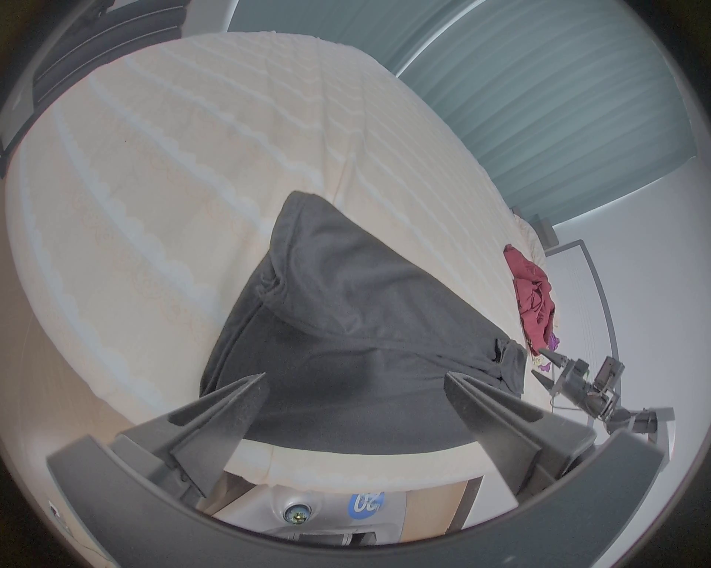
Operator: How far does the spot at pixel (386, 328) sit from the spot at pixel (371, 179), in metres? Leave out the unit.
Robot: 0.196
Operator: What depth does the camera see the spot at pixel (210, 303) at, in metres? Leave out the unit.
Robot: 0.111
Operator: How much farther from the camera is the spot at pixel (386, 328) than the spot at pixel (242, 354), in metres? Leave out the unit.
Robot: 0.067
